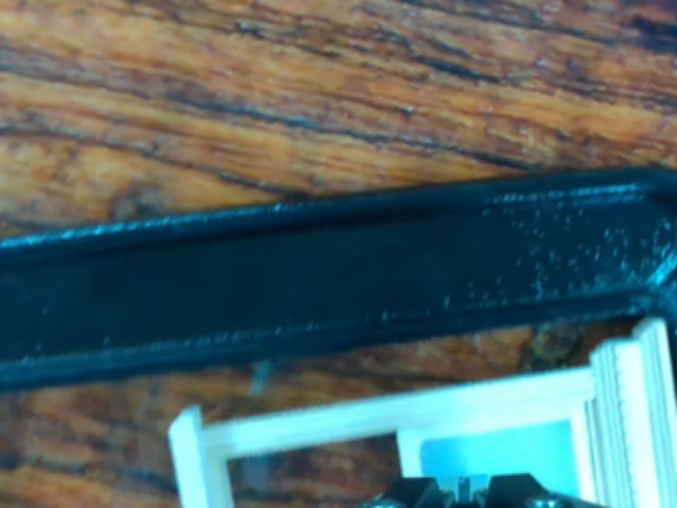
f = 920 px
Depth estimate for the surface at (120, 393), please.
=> 29.6 centimeters
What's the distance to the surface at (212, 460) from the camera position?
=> 28.0 centimeters
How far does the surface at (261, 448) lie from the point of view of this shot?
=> 27.9 centimeters
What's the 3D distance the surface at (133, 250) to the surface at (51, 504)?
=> 8.6 centimeters
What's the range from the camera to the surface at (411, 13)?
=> 27.9 centimeters
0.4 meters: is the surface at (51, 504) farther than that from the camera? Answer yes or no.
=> No
